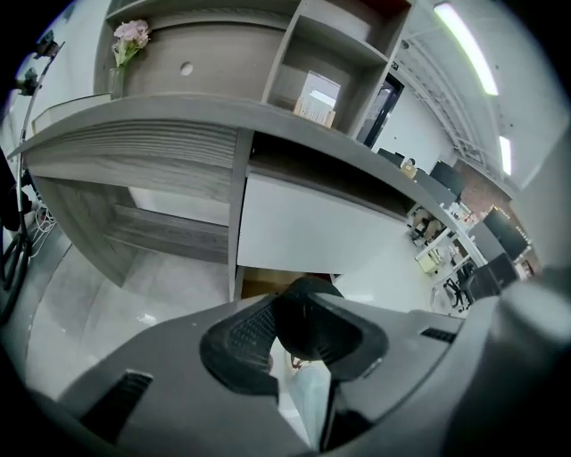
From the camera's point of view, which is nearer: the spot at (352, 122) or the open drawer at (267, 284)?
the open drawer at (267, 284)

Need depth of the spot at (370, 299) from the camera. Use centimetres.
83.3 cm

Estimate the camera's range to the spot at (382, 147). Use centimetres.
252.6 cm

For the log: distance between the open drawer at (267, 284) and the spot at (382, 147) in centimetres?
380.0 cm

